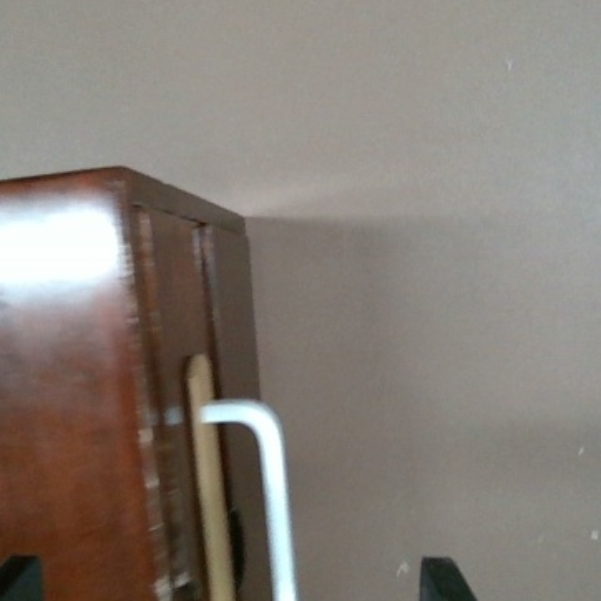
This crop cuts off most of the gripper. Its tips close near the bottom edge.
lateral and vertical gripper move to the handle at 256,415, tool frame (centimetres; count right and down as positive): (0.4, -2.5)
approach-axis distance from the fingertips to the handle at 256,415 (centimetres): 10.3
